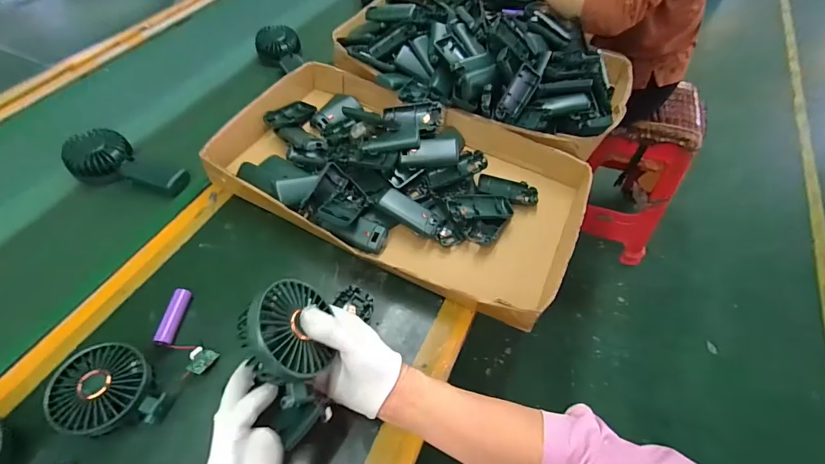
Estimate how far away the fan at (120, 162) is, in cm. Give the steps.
Edges: (60, 154), (190, 173)
Physical size ~ 19.8 cm
Size in pixels = sqrt((190 - 60)**2 + (173 - 154)**2) = 131 px
Focal length ~ 400 px
Depth = focal length * physical size / size in pixels = 400 * 19.8 / 131 = 60.5 cm
